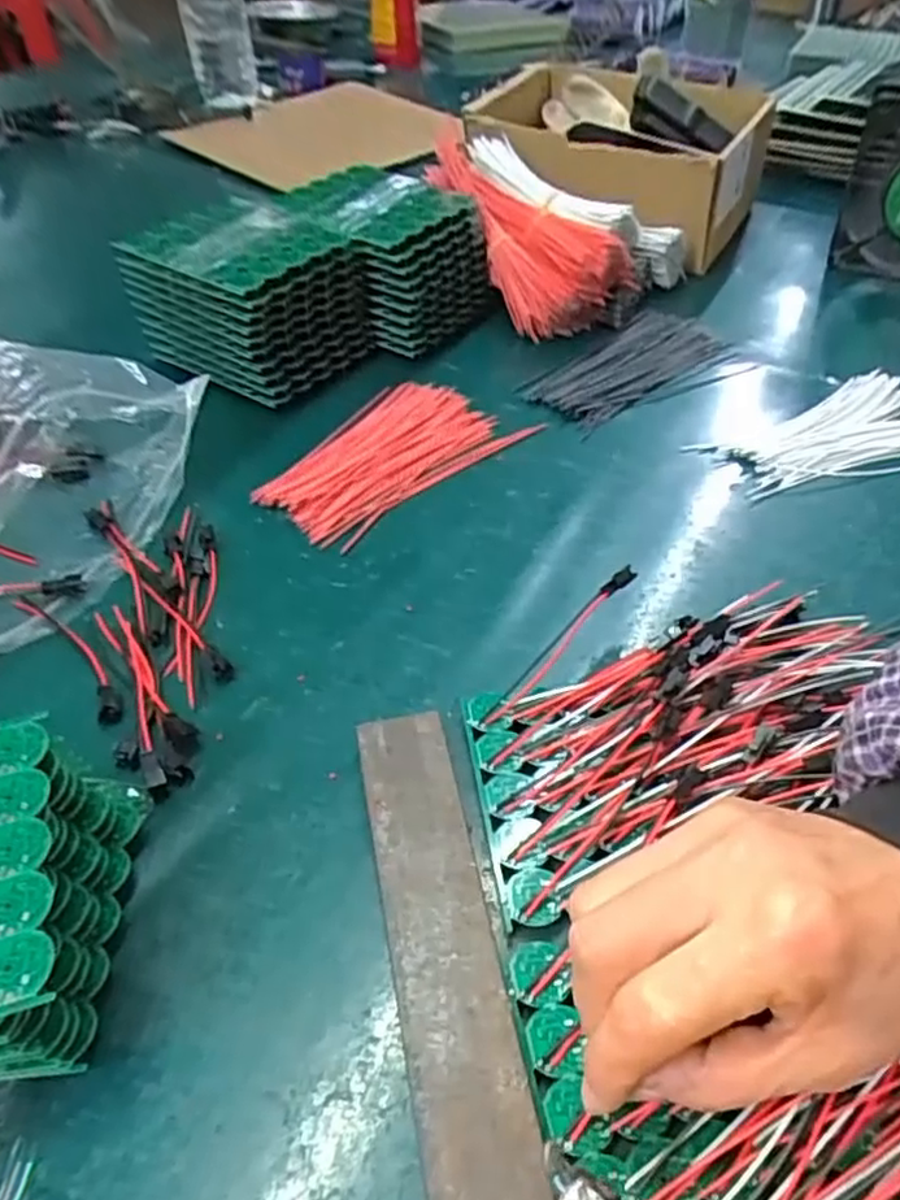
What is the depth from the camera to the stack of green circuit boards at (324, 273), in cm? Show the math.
Opposite edges: (147, 341), (479, 225)
Real span across the view ≈ 23.5 cm
Span in the image = √((479 − 147)² + (341 − 225)²) = 352 px
Focal length ≈ 810 px
Depth = focal length × real span ÷ span in the image = 810 × 23.5 ÷ 352 = 54.1 cm
